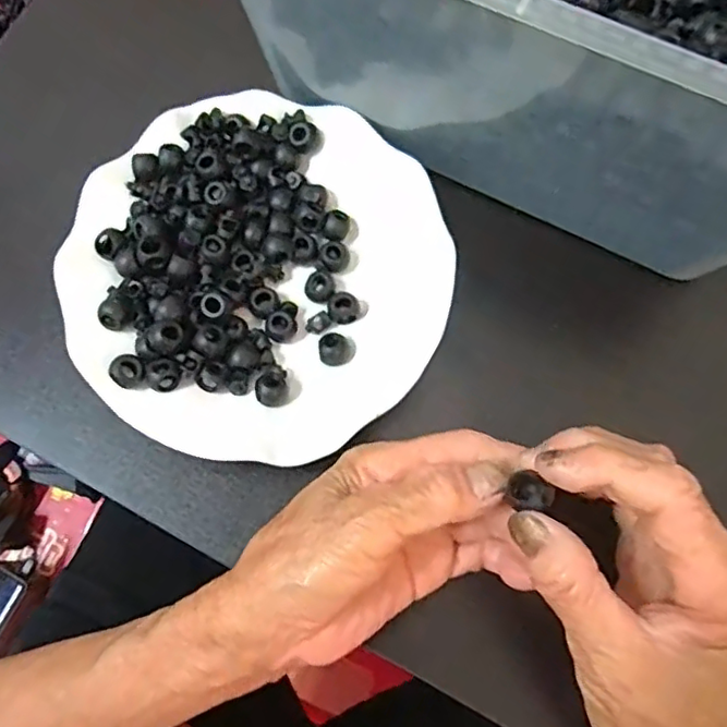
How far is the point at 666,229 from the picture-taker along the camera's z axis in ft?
0.98

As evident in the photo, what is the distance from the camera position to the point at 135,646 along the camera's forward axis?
0.26m

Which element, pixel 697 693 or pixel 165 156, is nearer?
pixel 697 693

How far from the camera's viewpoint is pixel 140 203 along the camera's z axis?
0.32 metres

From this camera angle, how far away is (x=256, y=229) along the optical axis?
1.056ft

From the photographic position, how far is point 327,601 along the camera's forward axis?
0.767 ft

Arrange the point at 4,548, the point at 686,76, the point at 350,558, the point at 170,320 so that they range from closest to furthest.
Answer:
the point at 686,76 → the point at 350,558 → the point at 170,320 → the point at 4,548

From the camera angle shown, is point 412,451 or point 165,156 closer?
point 412,451

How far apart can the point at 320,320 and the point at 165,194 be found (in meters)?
0.10

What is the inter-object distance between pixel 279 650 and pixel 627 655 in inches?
4.83

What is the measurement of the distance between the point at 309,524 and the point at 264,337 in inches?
4.24

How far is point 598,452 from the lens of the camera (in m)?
0.22

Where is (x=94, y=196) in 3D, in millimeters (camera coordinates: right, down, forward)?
(-133, -82, 316)

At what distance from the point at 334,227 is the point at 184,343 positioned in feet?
0.31

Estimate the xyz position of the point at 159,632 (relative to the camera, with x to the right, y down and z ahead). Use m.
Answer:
(-0.082, 0.108, 0.255)

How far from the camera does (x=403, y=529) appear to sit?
233 millimetres

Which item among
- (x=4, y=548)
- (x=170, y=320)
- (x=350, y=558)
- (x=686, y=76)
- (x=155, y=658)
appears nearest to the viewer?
(x=686, y=76)

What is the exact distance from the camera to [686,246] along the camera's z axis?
0.31 metres

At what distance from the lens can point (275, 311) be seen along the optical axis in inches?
12.31

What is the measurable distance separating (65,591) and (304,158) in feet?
1.24

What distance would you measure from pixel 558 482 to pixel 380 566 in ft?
0.23

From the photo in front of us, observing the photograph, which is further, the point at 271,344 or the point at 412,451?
the point at 271,344

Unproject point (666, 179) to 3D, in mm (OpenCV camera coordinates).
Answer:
(120, -73, 268)
